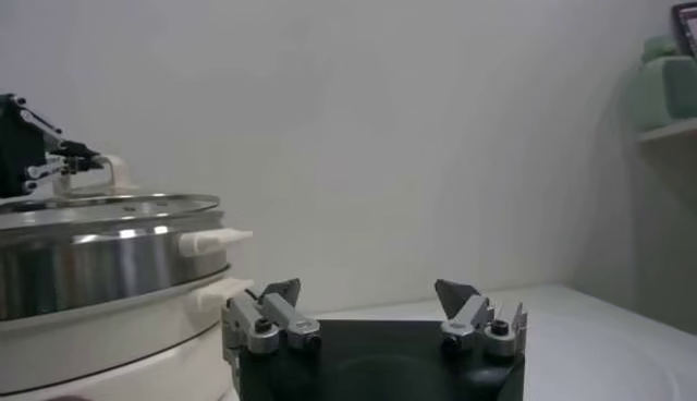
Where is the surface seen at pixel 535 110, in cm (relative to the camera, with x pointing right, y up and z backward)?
(37.8, 19.4, -74.2)

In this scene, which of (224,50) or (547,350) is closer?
(547,350)

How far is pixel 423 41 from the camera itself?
727mm

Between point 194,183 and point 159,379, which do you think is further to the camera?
point 194,183

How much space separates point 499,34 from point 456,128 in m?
0.214

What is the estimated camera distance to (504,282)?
73.6cm

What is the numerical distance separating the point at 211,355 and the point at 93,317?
0.127m

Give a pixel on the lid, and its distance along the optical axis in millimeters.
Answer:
(99,205), 319 millimeters

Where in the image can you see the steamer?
(88,267)

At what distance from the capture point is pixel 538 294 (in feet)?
2.167

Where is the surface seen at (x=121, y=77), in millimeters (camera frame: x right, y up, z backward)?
(-455, 249, -705)

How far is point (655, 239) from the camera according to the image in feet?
2.515

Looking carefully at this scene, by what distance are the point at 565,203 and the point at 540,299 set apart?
0.233 meters

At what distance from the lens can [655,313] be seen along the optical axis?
76.7 cm

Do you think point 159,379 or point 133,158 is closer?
point 159,379

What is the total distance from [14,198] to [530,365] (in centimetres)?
54.7

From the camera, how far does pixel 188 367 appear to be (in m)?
0.349

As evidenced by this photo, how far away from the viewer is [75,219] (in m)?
0.301

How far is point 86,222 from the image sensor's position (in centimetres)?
30.4
